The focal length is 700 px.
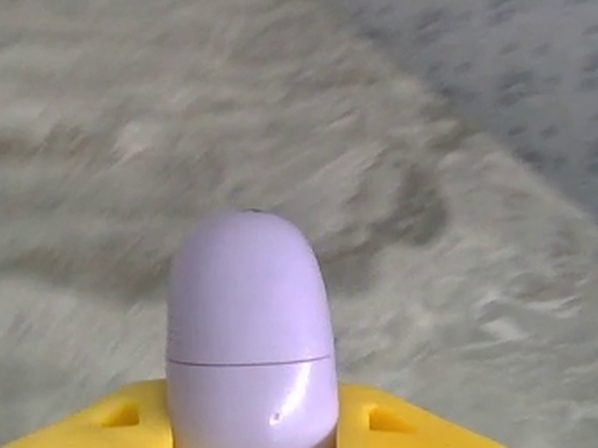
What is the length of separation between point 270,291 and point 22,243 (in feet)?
1.14

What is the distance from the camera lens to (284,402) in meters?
0.07

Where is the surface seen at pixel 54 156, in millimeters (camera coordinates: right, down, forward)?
(-161, -44, 447)

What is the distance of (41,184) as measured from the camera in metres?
0.43

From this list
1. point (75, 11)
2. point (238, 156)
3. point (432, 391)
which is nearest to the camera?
point (432, 391)

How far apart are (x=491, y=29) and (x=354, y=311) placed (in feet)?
1.33

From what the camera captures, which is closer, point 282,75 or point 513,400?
point 513,400

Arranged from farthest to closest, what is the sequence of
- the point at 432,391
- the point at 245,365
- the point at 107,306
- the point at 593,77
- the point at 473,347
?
the point at 593,77 → the point at 473,347 → the point at 432,391 → the point at 107,306 → the point at 245,365

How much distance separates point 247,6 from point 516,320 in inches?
15.82

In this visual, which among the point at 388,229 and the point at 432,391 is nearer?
the point at 432,391

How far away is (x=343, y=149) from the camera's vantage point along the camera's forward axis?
0.60 metres

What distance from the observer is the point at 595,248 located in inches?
25.67

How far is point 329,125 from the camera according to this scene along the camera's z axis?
2.012ft

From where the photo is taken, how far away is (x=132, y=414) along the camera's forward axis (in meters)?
0.08

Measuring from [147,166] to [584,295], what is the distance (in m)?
0.36

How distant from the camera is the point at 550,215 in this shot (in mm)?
661

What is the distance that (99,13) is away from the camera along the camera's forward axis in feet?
1.92

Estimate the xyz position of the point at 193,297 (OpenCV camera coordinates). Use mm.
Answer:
(-12, 8, 80)

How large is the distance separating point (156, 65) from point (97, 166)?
14.6 centimetres

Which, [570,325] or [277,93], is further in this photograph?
[277,93]

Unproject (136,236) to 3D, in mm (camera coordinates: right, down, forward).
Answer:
(-102, 8, 432)

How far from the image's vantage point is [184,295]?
0.266ft

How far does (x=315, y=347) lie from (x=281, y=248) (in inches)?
0.47
